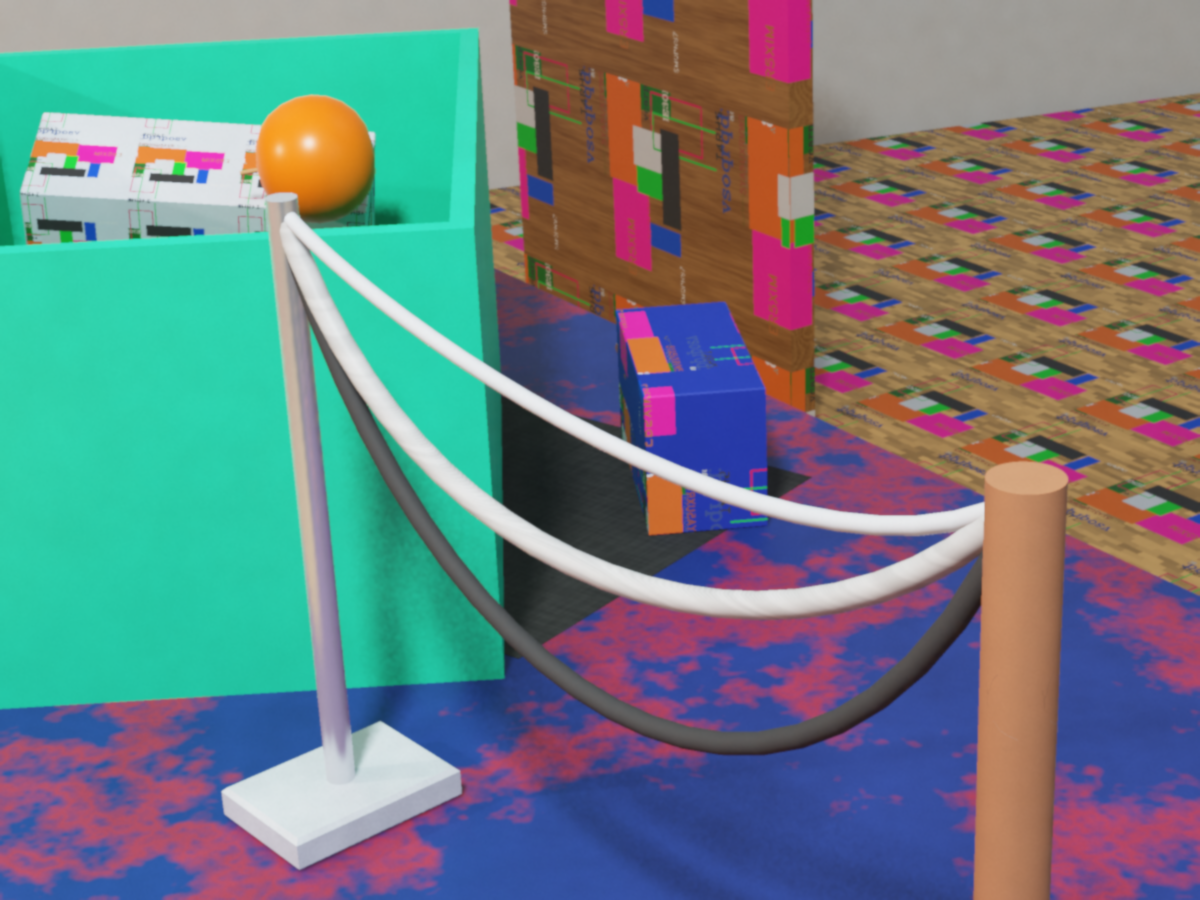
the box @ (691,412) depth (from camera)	114.8 cm
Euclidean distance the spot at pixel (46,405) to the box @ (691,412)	33.8 cm
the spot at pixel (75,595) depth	101.1 cm
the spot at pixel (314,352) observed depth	97.1 cm
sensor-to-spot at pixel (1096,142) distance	461.2 cm
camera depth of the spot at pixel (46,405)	97.5 cm
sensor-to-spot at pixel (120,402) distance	97.6 cm
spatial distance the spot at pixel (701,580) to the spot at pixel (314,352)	25.7 cm
